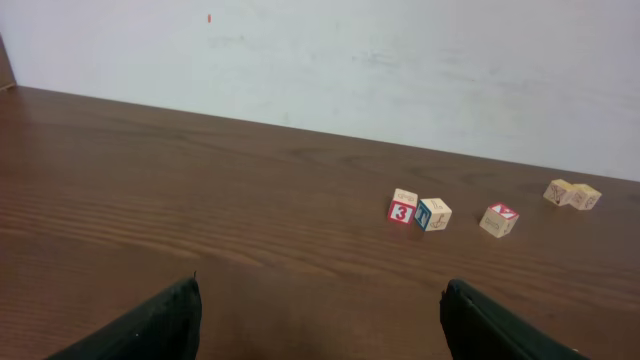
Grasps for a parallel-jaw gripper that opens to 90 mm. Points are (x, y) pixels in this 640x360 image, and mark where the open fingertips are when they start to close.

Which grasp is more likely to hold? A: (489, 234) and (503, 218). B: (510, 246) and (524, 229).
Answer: A

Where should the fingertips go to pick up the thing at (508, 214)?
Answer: [[477, 215], [510, 239]]

